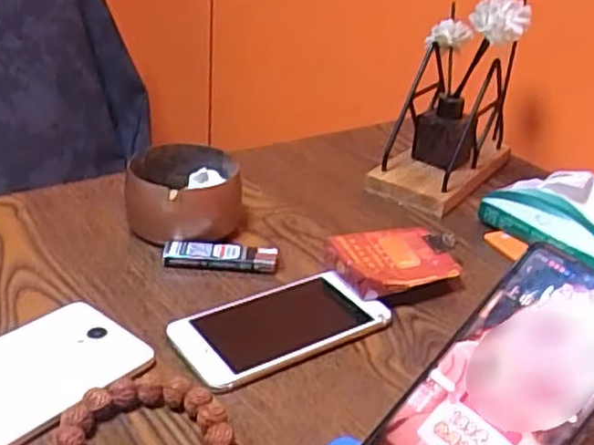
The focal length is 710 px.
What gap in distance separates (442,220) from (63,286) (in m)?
0.310

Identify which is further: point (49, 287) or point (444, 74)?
point (444, 74)

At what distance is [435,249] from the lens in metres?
0.525

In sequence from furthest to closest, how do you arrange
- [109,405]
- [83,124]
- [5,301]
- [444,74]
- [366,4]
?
[366,4], [83,124], [444,74], [5,301], [109,405]

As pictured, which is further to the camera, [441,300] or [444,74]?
[444,74]

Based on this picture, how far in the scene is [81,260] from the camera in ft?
1.686

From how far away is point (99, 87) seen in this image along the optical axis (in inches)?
42.29

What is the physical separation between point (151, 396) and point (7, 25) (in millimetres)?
745

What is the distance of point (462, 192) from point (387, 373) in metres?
0.260

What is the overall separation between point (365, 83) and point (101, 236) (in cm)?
122.3

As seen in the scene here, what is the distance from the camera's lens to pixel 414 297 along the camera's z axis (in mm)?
494

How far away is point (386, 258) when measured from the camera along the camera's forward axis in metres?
0.502

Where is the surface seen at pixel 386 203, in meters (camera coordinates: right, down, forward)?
(0.080, -0.017, 0.632)

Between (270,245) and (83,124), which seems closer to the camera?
(270,245)

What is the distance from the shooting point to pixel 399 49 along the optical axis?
1553 mm

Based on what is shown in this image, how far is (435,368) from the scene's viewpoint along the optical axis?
0.342 meters

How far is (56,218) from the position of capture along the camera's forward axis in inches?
22.29

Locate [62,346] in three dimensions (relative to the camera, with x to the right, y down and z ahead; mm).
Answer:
(-135, 72, 418)

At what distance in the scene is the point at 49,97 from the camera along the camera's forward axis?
1019mm

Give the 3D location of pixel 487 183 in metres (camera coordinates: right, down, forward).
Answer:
(0.182, -0.037, 0.674)

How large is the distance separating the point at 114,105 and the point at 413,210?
638 mm

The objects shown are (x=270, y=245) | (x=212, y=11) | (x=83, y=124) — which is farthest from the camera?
(x=212, y=11)

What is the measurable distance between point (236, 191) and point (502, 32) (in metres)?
0.249
